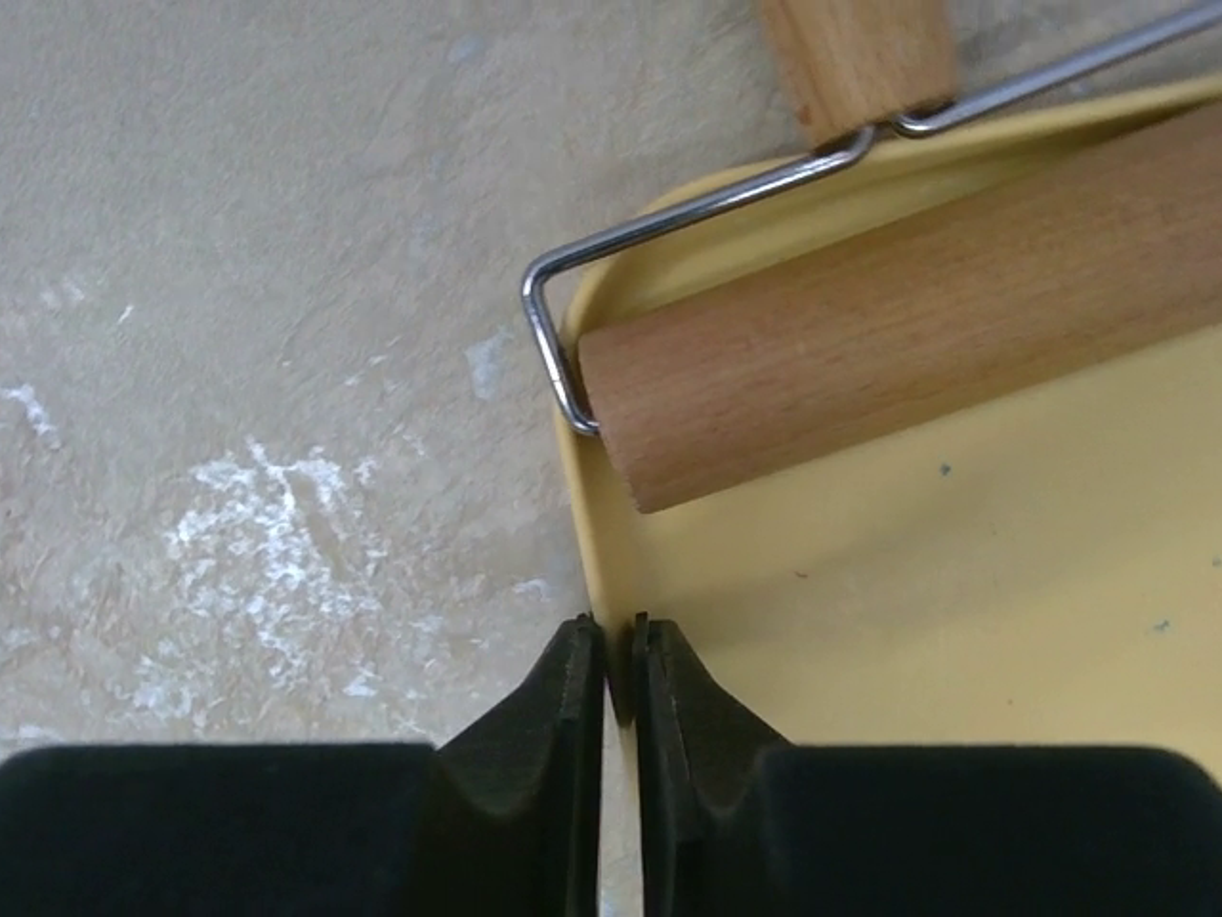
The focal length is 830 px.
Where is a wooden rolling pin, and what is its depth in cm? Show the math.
Position in the image: (1209, 214)
Opposite edges: (955, 204), (1022, 387)
Size in the image = sqrt((1022 - 955)^2 + (387 - 204)^2) = 195 px
Actual size: about 2.8 cm
Depth = focal length * actual size / size in the image = 830 * 2.8 / 195 = 11.9 cm
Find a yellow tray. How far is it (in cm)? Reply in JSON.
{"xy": [1108, 562], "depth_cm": 14.3}
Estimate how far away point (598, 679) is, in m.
0.105
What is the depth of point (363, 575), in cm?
15.7
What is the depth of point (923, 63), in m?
0.113
